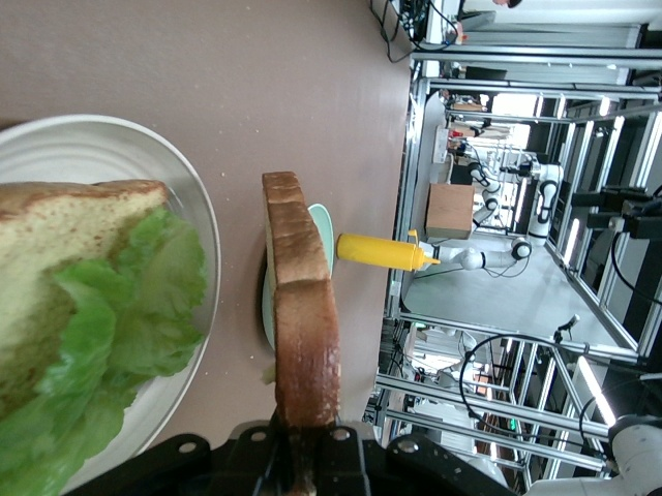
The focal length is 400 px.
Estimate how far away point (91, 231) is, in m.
0.18
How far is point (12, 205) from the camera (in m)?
0.15
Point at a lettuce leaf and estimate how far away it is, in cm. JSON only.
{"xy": [129, 335], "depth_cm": 21.1}
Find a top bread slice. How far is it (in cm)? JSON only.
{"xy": [300, 278], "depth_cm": 13.2}
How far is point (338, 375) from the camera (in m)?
0.12
